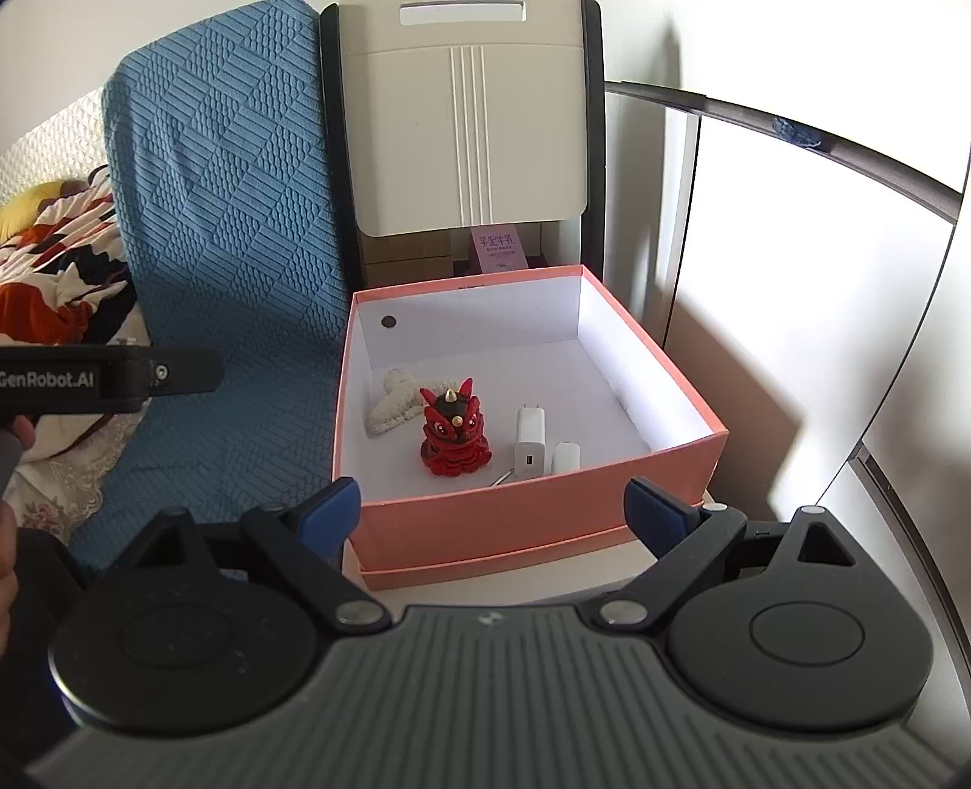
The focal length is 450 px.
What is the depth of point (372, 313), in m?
0.55
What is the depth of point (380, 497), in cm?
41.4
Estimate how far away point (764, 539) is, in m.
0.07
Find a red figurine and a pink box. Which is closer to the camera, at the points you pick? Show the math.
Red figurine: pixel (453, 448), depth ≈ 42.2 cm
Pink box: pixel (493, 244), depth ≈ 144.4 cm
Compare the depths: 42.2 < 144.4
Closer: red figurine
